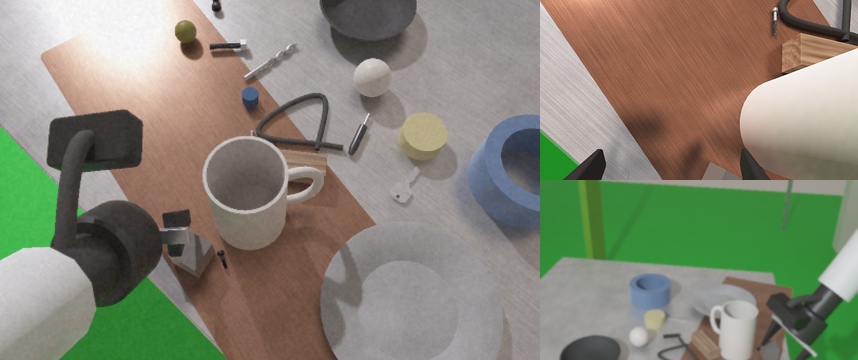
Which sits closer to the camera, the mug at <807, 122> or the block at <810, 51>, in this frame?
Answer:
the mug
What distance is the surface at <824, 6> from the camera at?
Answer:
20.4 centimeters
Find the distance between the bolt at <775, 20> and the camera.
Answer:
18.2 centimeters
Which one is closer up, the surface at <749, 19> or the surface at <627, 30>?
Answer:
the surface at <627, 30>
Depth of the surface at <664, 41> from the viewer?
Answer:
15.7 centimeters
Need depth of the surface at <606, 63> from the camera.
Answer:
14.4 centimeters
